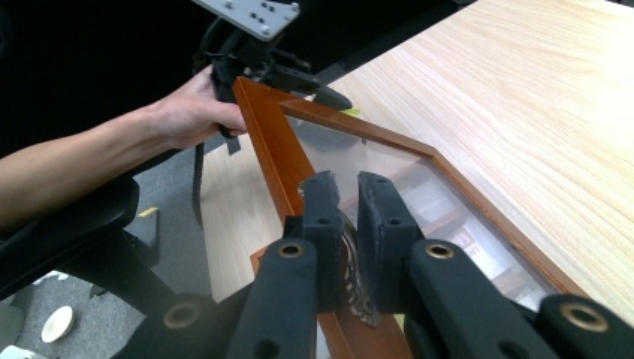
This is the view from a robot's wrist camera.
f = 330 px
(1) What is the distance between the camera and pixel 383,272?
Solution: 8.2 cm.
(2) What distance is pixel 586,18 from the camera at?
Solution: 40.4 cm.
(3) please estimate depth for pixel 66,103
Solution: 70.8 cm.
